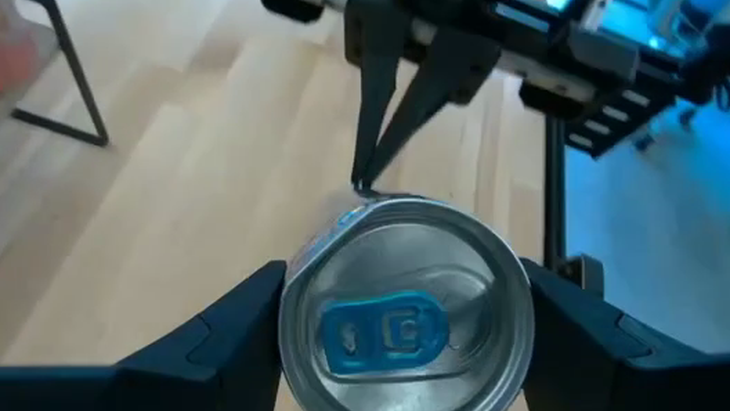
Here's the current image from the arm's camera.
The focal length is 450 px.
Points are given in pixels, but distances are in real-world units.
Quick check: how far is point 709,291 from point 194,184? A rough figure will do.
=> About 195 cm, straight-line.
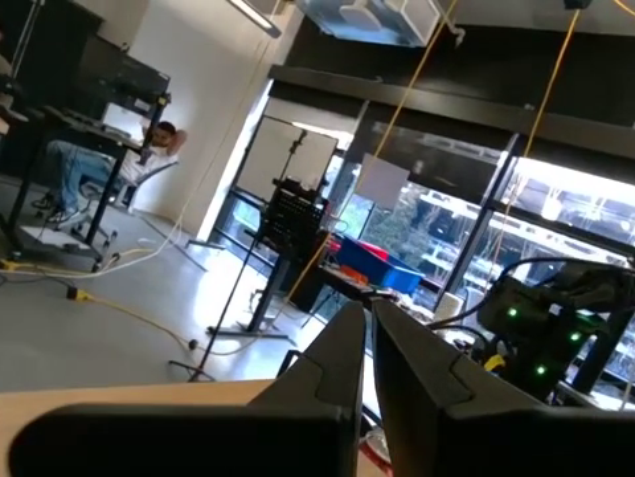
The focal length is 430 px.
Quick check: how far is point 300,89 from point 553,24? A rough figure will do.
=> About 240 cm, straight-line.
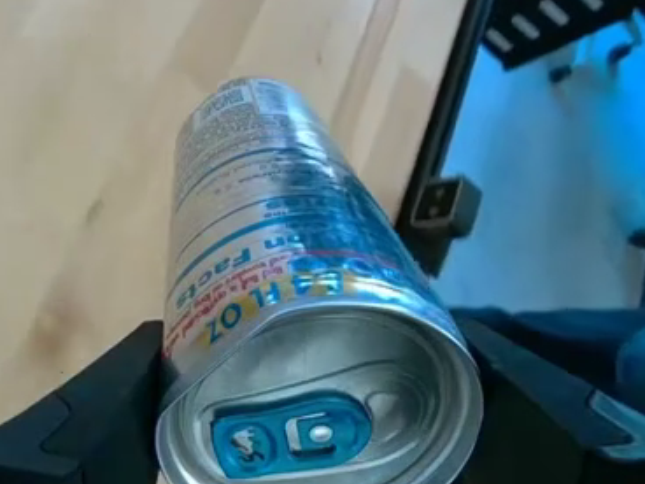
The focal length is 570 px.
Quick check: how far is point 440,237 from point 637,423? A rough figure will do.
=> About 42 cm, straight-line.
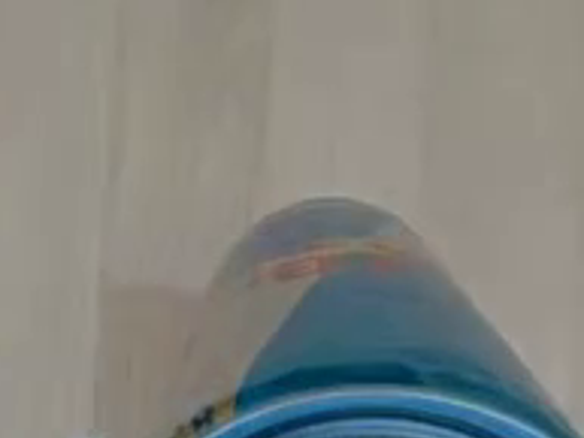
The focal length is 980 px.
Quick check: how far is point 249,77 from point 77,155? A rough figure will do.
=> About 6 cm, straight-line.
